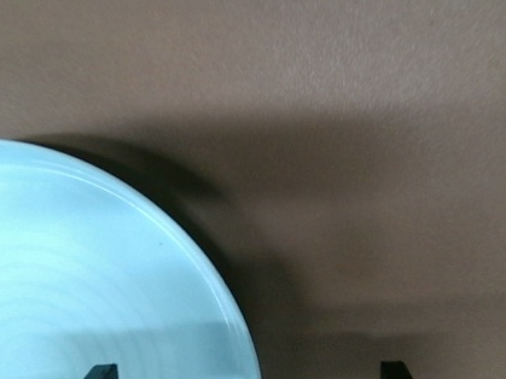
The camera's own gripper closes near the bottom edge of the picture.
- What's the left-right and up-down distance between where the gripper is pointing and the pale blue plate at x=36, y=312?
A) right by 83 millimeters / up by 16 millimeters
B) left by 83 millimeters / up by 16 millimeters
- B)
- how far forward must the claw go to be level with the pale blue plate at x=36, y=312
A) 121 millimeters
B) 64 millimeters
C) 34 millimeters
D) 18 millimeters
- D)
